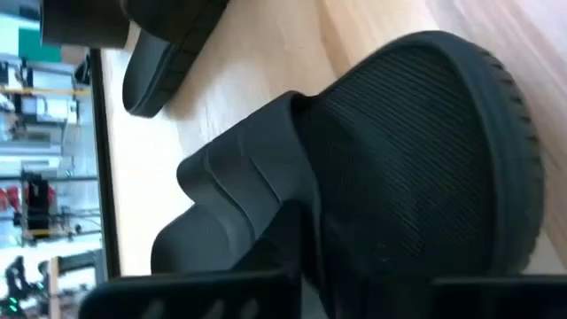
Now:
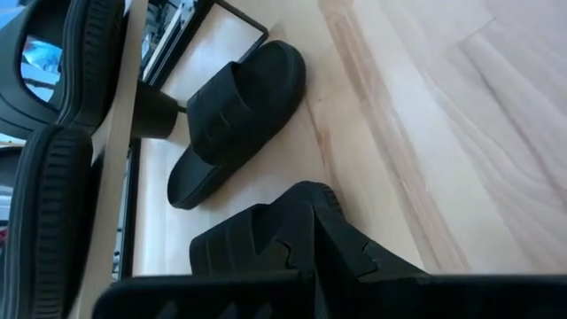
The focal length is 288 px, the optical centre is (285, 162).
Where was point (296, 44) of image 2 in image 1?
out of view
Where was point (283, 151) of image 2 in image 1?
[254, 3]
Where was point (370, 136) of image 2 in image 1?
out of view
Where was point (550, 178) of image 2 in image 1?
out of view
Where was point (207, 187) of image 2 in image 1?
[165, 81]
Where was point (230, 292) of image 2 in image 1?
on the gripper
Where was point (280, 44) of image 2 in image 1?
out of view
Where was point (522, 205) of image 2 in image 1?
out of view
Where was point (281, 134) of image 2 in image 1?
out of view
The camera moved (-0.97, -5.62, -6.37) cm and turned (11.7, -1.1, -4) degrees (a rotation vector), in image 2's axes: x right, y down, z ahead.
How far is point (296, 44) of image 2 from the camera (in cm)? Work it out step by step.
Same point in image 1: out of view, so can't triangulate
Depth: about 29.6 cm
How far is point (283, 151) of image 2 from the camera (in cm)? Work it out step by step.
Same point in image 1: (254, 3)
Lens distortion: small
Corrected for the turn = (254, 3) rotated by (-11.7, 1.1, 4) degrees = (270, 72)
Disparity in y = 72 - 151 = -79 px
Pixels from centre = 72 - 162 = -90 px
Depth = (focal length * move down - pixels from centre * move ahead) / disparity = (288 * (-5.62) - (-90) * (-6.37)) / (-79) = (-1618.56 - 573.3) / (-79) = -2191.86 / (-79) = 27.7 cm
